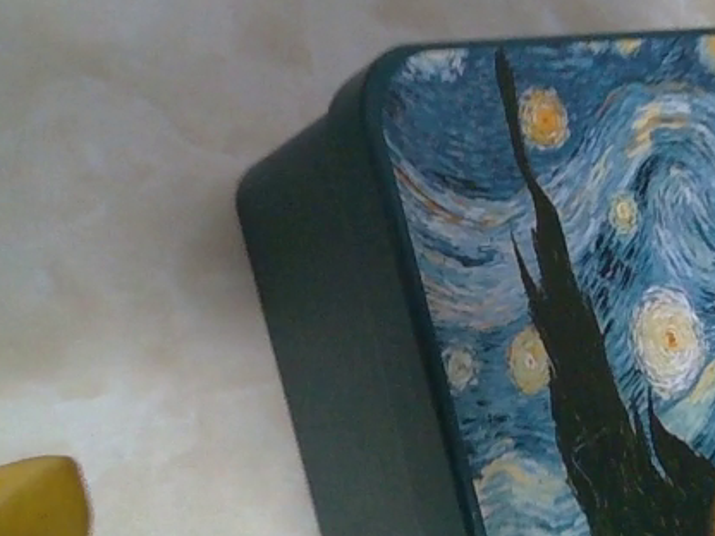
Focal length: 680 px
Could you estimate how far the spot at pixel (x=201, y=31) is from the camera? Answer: 179 millimetres
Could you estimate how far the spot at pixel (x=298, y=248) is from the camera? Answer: 148 millimetres
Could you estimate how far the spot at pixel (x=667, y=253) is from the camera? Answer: 144 millimetres
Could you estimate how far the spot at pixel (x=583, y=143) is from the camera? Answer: 135 millimetres
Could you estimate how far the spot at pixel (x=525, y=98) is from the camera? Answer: 129 millimetres
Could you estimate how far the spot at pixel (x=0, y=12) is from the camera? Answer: 157 millimetres
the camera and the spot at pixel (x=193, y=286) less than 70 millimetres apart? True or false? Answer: False
